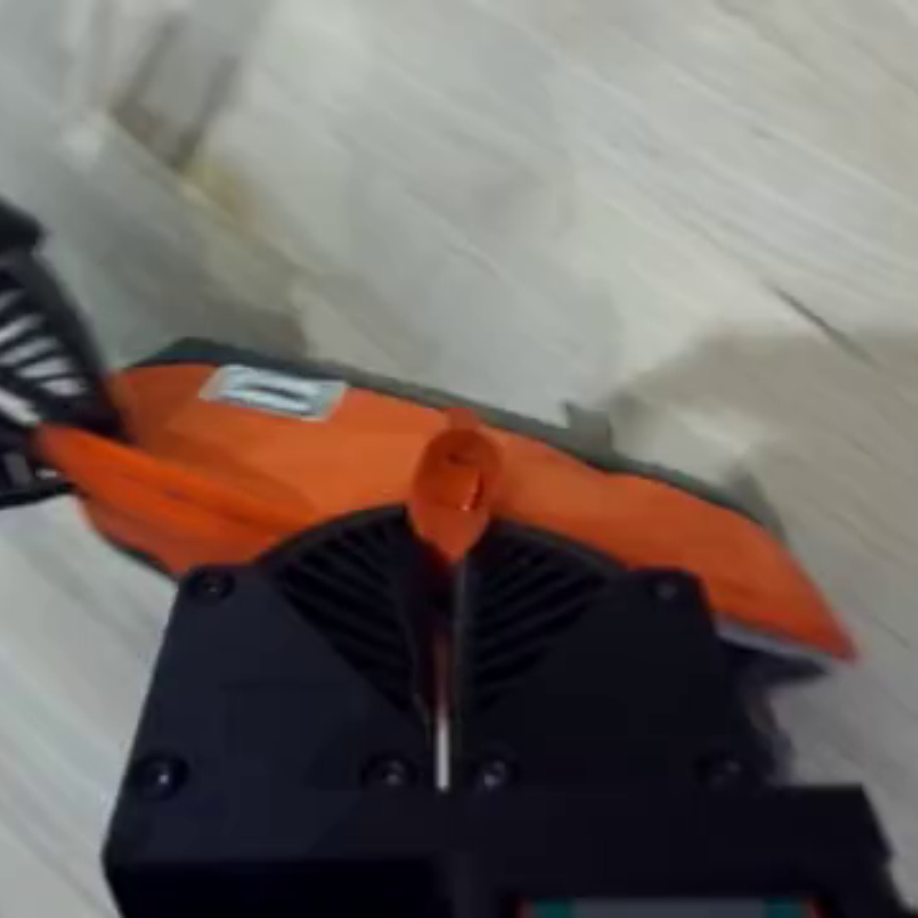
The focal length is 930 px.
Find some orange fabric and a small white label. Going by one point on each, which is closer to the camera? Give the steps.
Orange fabric: at (233, 475), depth ≈ 24.5 cm
Small white label: at (251, 386), depth ≈ 28.2 cm
Compare the depths: 24.5 < 28.2
Closer to the camera: orange fabric
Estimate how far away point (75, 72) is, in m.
0.356
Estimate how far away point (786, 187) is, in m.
0.287
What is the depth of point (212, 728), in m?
0.136
